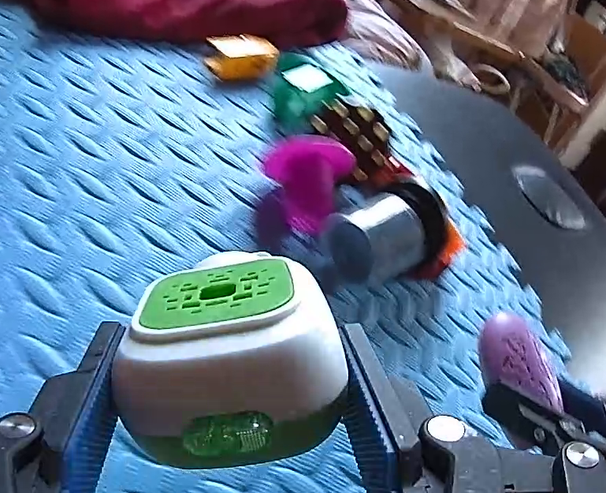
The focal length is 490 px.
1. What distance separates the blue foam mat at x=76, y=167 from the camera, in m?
About 0.246 meters.
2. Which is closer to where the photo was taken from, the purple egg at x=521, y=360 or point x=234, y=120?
The purple egg at x=521, y=360.
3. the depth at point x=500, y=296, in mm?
About 354 millimeters.
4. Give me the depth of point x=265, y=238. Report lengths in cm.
About 27.7 centimeters.
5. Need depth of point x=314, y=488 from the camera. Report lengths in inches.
About 7.5 inches.
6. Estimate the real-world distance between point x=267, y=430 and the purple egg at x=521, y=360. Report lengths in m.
About 0.174 meters.
